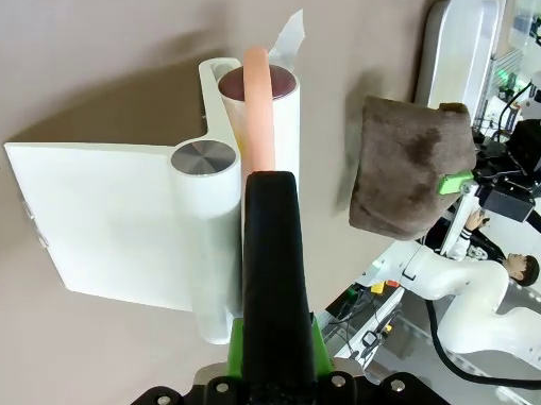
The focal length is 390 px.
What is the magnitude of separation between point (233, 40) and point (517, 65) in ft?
7.866

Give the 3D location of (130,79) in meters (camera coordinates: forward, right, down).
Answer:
(0.182, -0.071, -0.064)

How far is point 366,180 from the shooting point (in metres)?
0.386

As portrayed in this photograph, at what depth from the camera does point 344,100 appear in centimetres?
34.6

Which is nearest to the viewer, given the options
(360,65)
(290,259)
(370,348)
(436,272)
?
(290,259)

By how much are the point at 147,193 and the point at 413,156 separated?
269mm

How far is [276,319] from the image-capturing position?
0.346ft

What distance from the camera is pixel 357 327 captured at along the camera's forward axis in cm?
114.8

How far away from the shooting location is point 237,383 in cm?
9.1

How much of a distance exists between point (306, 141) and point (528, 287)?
14.265ft

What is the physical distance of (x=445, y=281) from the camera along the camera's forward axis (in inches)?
32.67

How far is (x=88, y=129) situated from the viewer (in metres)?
0.177

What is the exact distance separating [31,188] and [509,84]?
7.740ft

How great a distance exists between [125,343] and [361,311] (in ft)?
3.303

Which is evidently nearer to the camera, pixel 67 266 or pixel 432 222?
pixel 67 266

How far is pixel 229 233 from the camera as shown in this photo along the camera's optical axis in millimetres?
142

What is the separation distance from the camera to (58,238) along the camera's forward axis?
0.583 ft

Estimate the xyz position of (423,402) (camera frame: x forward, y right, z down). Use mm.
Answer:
(85, 40, 51)

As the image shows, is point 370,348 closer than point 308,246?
No

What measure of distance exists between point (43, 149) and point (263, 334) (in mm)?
119

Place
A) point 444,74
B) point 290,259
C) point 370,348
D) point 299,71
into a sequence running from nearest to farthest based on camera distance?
point 290,259 → point 299,71 → point 444,74 → point 370,348

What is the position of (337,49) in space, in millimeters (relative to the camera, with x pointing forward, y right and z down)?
(300, 57, -127)

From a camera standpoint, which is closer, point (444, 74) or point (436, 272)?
point (444, 74)
